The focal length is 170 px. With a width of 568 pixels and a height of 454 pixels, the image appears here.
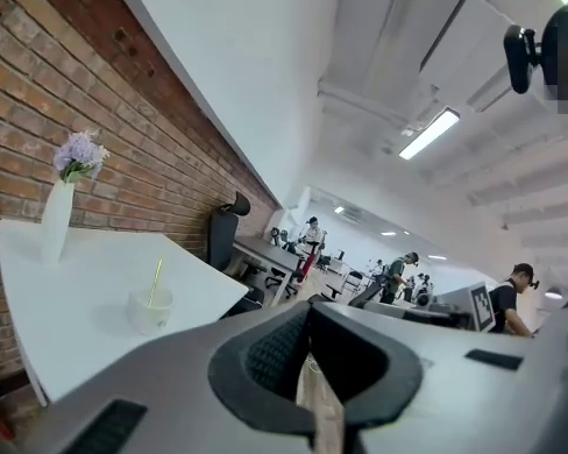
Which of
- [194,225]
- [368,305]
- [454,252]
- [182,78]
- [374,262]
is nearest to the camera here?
[368,305]

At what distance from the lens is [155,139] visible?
25.90 inches

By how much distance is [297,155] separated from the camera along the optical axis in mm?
2506

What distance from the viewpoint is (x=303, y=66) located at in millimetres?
1181

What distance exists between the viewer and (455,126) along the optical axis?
5.045 ft

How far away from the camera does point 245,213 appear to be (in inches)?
61.87

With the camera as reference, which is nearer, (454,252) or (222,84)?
(222,84)

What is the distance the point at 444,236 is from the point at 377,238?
1802 millimetres

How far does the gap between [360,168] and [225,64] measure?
10.887ft

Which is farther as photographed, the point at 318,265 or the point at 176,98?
the point at 318,265

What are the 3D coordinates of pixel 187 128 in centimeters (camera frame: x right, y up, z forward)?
(-50.9, 49.4, 79.2)

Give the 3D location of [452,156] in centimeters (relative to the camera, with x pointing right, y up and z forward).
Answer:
(287.9, 120.8, 208.1)

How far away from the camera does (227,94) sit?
28.56 inches

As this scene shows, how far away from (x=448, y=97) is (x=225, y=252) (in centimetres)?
256.4

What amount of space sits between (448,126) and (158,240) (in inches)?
109.20

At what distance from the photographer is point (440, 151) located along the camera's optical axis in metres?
2.166

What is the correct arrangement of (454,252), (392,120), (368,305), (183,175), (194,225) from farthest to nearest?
(454,252), (392,120), (194,225), (183,175), (368,305)

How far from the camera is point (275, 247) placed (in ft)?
9.053

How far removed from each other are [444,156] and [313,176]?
2563 mm

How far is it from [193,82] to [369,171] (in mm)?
3515

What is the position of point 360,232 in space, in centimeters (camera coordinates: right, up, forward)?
(213.7, -16.6, 465.2)

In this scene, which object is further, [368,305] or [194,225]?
[194,225]

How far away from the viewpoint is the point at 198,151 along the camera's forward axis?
0.951 metres
